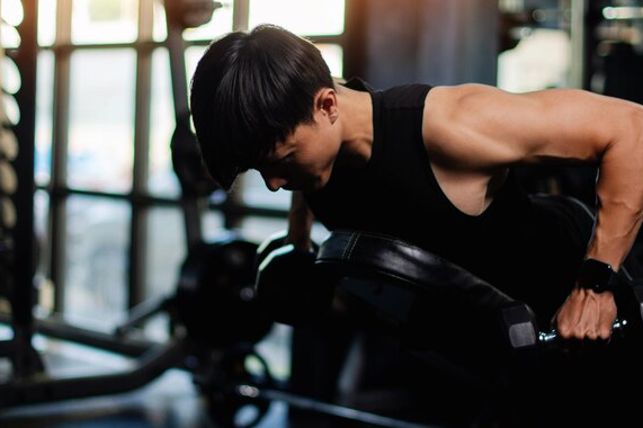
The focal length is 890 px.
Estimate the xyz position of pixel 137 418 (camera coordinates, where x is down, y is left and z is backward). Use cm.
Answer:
(64, 58, -277)

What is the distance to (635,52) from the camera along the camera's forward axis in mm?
3551

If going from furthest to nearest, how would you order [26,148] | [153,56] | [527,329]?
[153,56] → [26,148] → [527,329]

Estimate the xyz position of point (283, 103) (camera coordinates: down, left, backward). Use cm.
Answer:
(-14, 5, -109)

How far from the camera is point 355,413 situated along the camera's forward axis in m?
2.30

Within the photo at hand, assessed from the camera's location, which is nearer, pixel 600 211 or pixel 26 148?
pixel 600 211

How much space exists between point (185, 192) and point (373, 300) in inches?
60.2

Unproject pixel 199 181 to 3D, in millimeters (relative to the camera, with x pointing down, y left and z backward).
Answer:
(-97, 366, -2665)

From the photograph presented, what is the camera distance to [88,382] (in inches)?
106

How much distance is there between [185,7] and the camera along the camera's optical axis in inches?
101

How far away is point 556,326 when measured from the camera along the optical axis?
111cm

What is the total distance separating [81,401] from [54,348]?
3.27ft

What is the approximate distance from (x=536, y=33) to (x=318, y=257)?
4.26 m

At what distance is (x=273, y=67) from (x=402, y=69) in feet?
5.48

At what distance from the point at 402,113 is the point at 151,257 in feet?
9.44

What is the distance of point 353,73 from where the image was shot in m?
2.84

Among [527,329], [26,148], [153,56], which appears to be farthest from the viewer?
[153,56]

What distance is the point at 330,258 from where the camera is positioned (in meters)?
1.07

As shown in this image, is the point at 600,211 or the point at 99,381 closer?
the point at 600,211

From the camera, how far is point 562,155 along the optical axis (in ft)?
3.84

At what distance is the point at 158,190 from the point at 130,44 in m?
0.64

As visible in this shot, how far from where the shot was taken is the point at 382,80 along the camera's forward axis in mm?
2746
